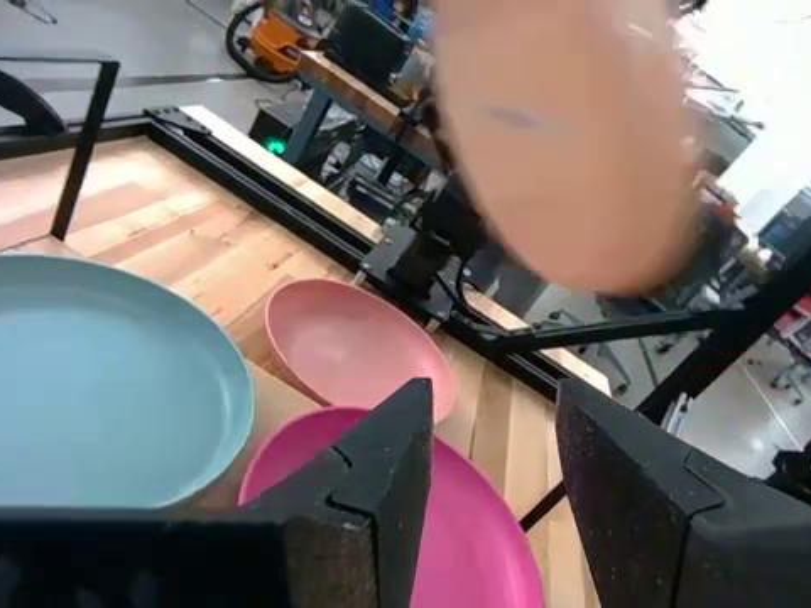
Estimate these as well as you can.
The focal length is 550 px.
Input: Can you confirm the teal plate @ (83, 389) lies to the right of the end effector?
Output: nope
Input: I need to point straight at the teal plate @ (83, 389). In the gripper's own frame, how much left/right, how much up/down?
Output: left: 0.210 meters / down: 0.086 meters
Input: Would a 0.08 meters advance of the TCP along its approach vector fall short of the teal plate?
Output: yep
